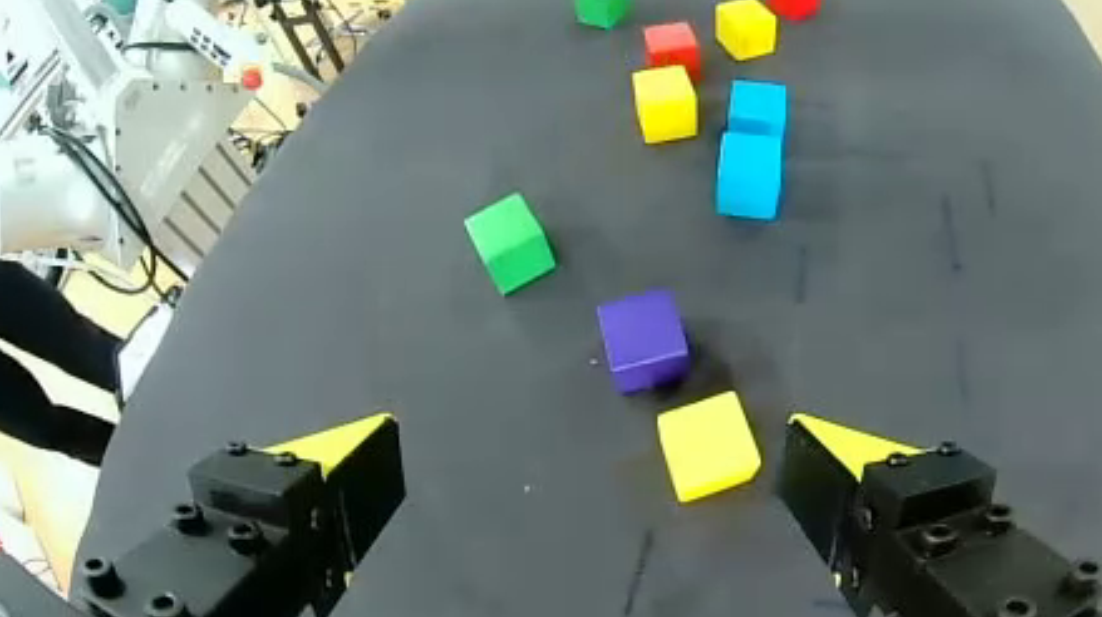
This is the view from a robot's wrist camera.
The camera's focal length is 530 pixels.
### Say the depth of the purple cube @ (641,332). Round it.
Somewhere near 20 cm.

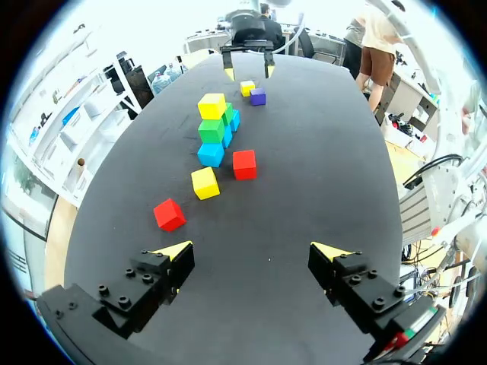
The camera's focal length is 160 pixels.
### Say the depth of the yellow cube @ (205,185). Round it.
Somewhere near 20 cm.

